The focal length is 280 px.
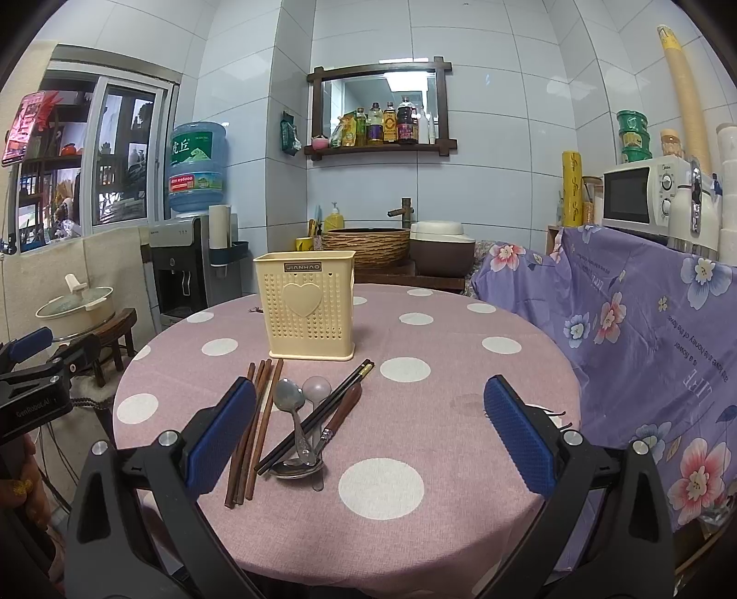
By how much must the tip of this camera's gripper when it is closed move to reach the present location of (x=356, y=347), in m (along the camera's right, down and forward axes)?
(-0.022, 0.044, 0.330)

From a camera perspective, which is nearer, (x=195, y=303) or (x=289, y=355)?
(x=289, y=355)

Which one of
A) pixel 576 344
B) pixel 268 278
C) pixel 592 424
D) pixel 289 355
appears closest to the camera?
pixel 268 278

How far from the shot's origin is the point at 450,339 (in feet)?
1.58

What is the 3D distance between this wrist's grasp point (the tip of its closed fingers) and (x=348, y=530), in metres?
0.14

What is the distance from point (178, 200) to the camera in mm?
913

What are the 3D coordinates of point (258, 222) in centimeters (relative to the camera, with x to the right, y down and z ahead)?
(-47.5, -32.0, 111.7)

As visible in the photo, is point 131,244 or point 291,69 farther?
point 291,69

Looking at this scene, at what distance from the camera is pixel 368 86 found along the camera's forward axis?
1211mm

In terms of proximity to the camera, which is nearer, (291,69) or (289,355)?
(289,355)

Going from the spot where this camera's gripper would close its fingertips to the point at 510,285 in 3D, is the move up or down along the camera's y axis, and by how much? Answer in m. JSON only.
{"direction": "up", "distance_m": 0.077}

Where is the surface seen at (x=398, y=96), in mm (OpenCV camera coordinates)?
(152, -1050, 1200)

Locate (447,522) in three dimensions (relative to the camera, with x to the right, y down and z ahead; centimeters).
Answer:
(5.9, 17.0, 15.9)

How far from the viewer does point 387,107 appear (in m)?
1.20

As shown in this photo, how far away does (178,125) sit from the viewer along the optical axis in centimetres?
97.3

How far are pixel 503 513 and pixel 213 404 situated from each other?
0.33 metres

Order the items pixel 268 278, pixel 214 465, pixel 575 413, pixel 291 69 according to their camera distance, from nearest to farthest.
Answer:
1. pixel 214 465
2. pixel 575 413
3. pixel 268 278
4. pixel 291 69

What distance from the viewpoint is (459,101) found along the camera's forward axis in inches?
44.54

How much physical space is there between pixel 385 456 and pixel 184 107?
5.416 ft

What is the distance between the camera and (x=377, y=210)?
1392 mm

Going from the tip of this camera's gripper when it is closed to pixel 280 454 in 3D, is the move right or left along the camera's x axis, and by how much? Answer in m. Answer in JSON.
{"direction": "left", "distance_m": 0.081}

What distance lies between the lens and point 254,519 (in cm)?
15.7

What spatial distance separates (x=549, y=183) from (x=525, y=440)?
1.52 metres

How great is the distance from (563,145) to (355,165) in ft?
3.67

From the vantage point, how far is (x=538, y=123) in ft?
3.48

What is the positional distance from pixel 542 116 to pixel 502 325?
1.28 metres

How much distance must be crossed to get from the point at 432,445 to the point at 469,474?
0.168 ft
